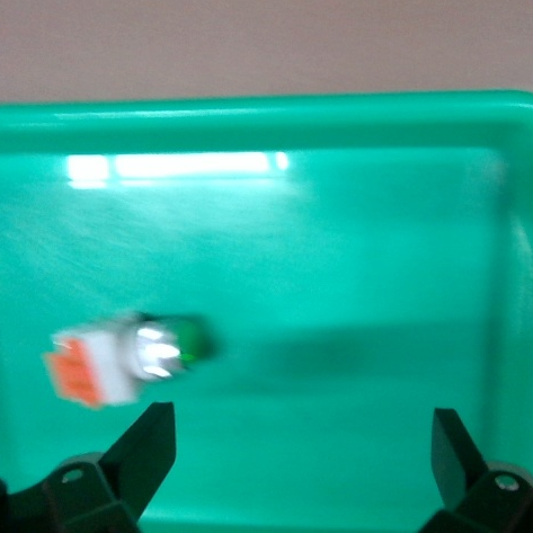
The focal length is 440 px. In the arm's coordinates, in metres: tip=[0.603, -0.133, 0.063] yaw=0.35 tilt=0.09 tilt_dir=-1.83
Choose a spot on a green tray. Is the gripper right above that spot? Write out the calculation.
Green tray: pixel (369, 246)
Spot straight below the gripper: (318, 365)
Offset right in the image: about 0.026 m
Offset up in the image: about 0.063 m
Image right, in the arm's axes = (cos(yaw), sin(yaw)) = (cos(0.35), sin(0.35)) = (0.939, 0.343)
Image up, in the arm's axes = (-sin(yaw), cos(yaw)) = (-0.343, 0.939)
Move = offset right * image right + offset up * image up = 0.026 * (0.939, 0.343) + 0.063 * (-0.343, 0.939) = (0.003, 0.068) m
Target = tip + move = (0.603, -0.133) + (0.003, 0.068) = (0.606, -0.065) m
Length of the move = sqrt(0.003^2 + 0.068^2) = 0.068 m
Lined up (within 0.02 m)? 0.068 >= 0.02, so no
